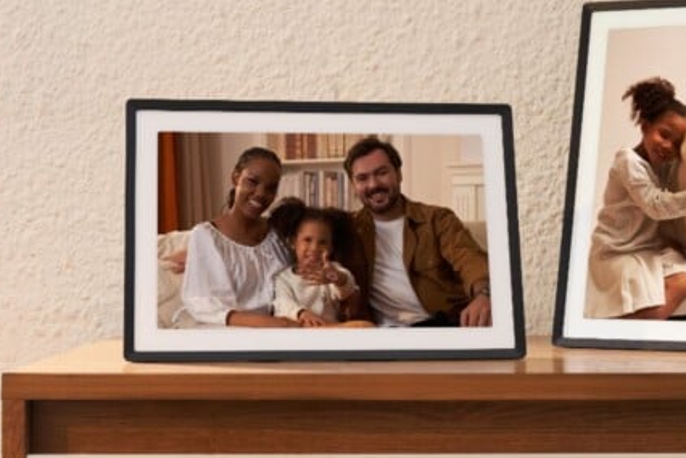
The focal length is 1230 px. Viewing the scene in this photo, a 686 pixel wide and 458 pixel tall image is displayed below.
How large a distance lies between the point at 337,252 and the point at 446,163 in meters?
0.12

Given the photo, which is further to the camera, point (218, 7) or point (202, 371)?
point (218, 7)

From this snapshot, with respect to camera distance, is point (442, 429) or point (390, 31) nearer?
point (442, 429)

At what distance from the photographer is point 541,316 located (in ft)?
4.07

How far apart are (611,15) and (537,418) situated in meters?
0.40

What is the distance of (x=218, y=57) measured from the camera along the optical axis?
4.15 feet

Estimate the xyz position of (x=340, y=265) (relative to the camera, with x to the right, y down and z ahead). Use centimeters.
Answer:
(0, 3, 103)

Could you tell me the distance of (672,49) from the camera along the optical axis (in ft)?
3.54

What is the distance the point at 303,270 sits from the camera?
1027 mm

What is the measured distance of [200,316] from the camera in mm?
1016

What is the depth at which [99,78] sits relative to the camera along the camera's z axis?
4.18ft

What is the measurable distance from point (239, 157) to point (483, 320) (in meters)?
0.25

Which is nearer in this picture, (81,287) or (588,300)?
(588,300)

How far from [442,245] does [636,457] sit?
25 cm

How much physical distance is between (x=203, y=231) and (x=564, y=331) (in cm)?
33

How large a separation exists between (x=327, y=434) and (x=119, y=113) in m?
0.49

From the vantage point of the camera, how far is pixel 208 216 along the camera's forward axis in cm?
103

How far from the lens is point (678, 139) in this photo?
41.9 inches

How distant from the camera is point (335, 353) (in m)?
1.00

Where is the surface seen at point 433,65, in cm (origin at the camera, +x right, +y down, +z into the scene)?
(9, -17, 125)

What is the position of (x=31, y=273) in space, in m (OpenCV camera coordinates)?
(-0.32, 0.04, 1.28)
